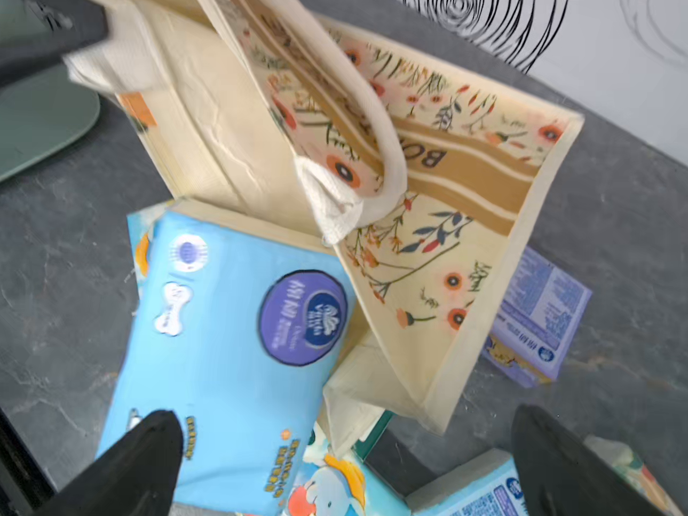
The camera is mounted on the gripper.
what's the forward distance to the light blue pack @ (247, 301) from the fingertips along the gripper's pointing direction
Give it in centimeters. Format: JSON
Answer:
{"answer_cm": 7.4}
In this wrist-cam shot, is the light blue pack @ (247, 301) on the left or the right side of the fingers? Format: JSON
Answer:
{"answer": "left"}
